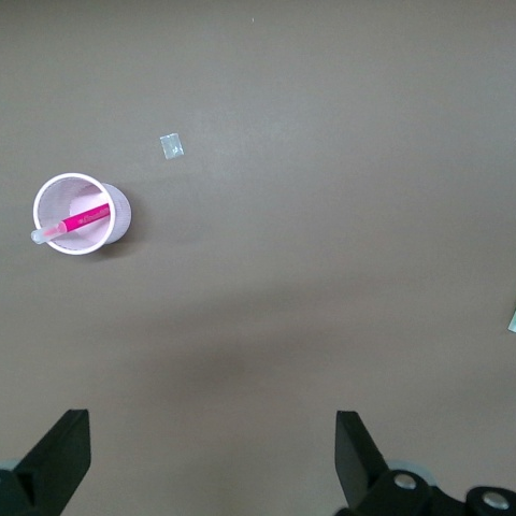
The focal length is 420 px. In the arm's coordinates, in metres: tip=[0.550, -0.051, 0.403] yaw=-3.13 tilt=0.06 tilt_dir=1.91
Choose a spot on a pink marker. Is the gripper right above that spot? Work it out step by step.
Pink marker: at (42, 235)
Spot straight below the gripper: (227, 263)
Gap right in the image ≈ -0.200 m
Gap up in the image ≈ 0.052 m
Image right, in the arm's axes = (cos(yaw), sin(yaw)) = (cos(-3.13), sin(-3.13)) = (-1.000, -0.012)
Image up, in the arm's axes = (-sin(yaw), cos(yaw)) = (0.012, -1.000)
Move = gap right × image right + gap up × image up = -0.200 × (-1.000, -0.012) + 0.052 × (0.012, -1.000) = (0.201, -0.050) m
Target = tip + move = (0.550, -0.051) + (0.201, -0.050) = (0.751, -0.101) m
Distance to move = √(0.201² + (-0.050)²) = 0.207 m
Lined up (within 0.02 m)? 0.207 ≥ 0.02, so no
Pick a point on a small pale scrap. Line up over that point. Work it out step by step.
Small pale scrap: at (171, 144)
Spot straight below the gripper: (227, 263)
Gap right in the image ≈ -0.069 m
Gap up in the image ≈ 0.160 m
Image right, in the arm's axes = (cos(yaw), sin(yaw)) = (cos(-3.13), sin(-3.13)) = (-1.000, -0.012)
Image up, in the arm's axes = (-sin(yaw), cos(yaw)) = (0.012, -1.000)
Move = gap right × image right + gap up × image up = -0.069 × (-1.000, -0.012) + 0.160 × (0.012, -1.000) = (0.071, -0.159) m
Target = tip + move = (0.550, -0.051) + (0.071, -0.159) = (0.621, -0.210) m
Distance to move = √(0.071² + (-0.159)²) = 0.174 m
Lined up to begin with (within 0.02 m)? 0.174 ≥ 0.02, so no
